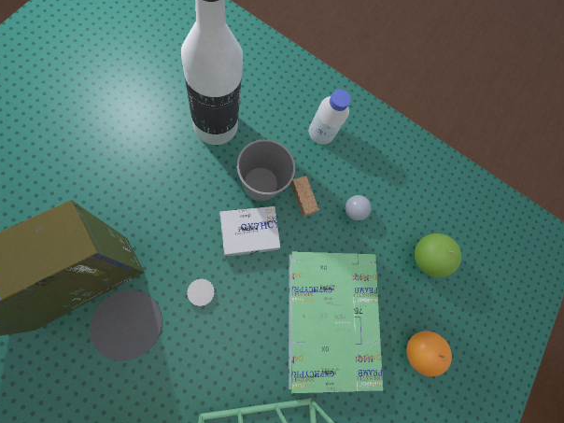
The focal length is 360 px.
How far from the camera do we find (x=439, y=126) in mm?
1726

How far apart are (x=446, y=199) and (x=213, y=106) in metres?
0.447

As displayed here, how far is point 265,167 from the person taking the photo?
24.30 inches

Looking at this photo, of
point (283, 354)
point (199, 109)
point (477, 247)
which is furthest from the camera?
point (477, 247)

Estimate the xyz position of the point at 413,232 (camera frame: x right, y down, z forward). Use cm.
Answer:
(23.1, 3.6, 63.8)

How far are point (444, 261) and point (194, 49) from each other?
0.465 meters

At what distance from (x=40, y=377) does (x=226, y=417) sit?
0.850 ft

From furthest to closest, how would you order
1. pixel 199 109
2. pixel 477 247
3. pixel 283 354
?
pixel 477 247 > pixel 283 354 > pixel 199 109

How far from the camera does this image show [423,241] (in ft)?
1.939

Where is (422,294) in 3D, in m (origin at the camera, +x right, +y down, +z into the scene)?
(0.237, 0.140, 0.613)

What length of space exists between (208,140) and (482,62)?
183.3 centimetres

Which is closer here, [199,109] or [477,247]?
[199,109]

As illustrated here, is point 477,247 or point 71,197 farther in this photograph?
point 477,247

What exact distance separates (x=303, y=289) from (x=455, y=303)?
0.271 metres

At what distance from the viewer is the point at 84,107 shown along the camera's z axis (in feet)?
1.974

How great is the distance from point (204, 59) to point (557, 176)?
1.966 meters

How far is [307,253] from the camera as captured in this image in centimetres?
57.2

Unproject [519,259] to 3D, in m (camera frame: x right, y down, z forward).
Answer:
(0.432, 0.086, 0.658)

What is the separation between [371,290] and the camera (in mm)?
573

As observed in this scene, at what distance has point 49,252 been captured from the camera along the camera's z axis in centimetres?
33.9

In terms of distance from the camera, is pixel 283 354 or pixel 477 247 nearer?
pixel 283 354

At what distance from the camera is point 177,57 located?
25.61 inches

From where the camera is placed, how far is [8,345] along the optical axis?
1.654 feet
